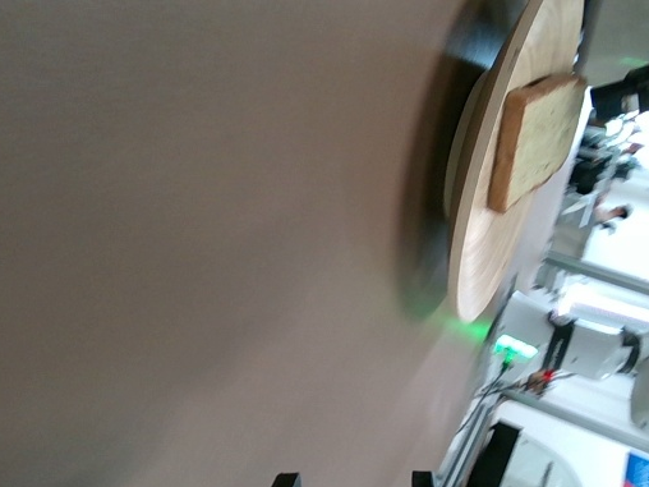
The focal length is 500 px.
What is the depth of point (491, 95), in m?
0.29
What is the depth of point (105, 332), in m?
0.14
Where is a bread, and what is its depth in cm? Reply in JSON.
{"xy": [542, 111], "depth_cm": 35.6}
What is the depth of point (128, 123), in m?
0.13
